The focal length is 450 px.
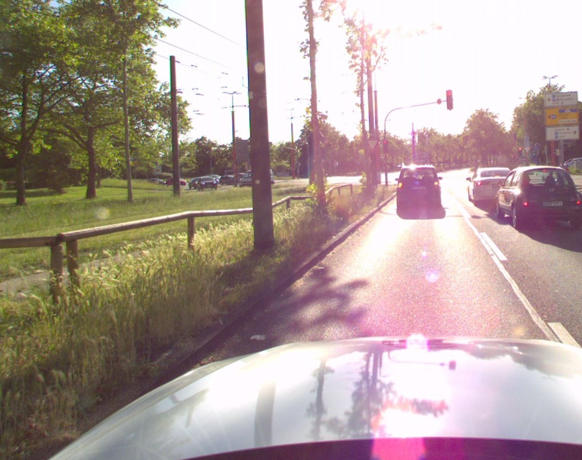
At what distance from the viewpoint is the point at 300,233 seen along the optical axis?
9.52 m

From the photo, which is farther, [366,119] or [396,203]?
[366,119]

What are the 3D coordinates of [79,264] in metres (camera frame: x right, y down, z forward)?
(-2.11, 0.32, 5.65)

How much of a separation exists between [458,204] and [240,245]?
11.4 m

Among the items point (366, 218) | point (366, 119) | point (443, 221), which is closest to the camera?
point (443, 221)

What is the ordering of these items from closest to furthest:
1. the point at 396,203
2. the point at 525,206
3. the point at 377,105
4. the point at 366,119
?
1. the point at 525,206
2. the point at 396,203
3. the point at 366,119
4. the point at 377,105

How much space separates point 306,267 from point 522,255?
3596 mm

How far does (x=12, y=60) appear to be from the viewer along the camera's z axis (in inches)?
1143

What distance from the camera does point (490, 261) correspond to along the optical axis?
6.71m

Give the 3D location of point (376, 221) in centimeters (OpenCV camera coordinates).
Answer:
(249, -19, 1277)

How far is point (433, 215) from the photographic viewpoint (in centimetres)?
1363

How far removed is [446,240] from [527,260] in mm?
2259

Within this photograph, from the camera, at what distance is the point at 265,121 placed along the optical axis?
310 inches

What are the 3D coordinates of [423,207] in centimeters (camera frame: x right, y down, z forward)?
(499, -74, 1630)

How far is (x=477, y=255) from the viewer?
7.27 metres

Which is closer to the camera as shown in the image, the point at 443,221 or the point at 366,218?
the point at 443,221

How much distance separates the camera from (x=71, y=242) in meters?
5.67

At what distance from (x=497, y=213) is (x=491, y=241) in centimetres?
448

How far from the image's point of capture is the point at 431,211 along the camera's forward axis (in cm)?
1493

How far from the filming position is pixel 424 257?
756cm

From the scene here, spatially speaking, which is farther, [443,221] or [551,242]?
[443,221]

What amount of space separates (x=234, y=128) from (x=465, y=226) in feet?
181

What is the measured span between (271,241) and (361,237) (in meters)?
2.69
